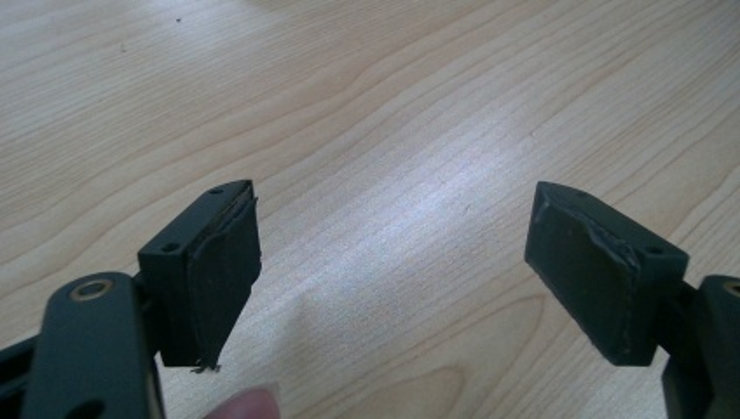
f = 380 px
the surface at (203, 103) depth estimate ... 173 millimetres
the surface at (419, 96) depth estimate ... 177 millimetres
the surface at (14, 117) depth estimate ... 168 millimetres
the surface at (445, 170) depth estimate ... 159 millimetres
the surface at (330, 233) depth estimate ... 145 millimetres
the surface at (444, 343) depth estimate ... 128 millimetres
